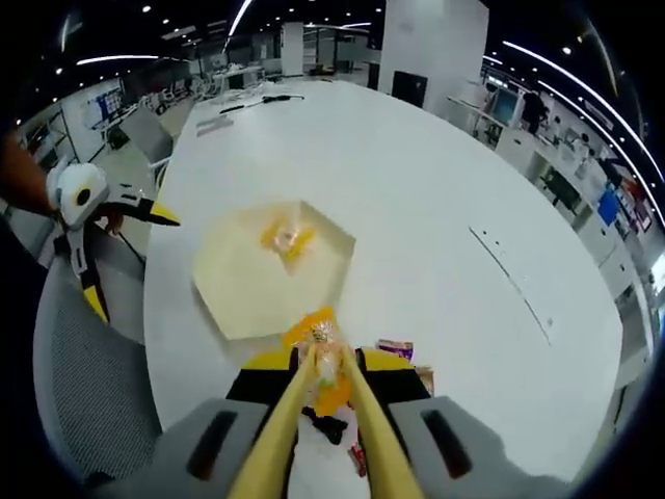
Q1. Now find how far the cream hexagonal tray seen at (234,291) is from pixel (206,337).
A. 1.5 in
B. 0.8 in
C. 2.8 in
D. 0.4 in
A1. C. 2.8 in

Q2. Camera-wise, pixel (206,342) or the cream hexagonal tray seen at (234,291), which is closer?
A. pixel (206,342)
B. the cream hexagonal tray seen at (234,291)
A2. A. pixel (206,342)

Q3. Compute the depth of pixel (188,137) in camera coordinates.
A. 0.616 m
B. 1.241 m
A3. A. 0.616 m

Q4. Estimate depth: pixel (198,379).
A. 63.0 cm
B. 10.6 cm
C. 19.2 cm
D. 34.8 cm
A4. C. 19.2 cm

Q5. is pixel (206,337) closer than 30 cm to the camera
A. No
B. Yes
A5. B. Yes

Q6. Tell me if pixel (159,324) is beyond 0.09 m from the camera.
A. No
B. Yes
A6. B. Yes

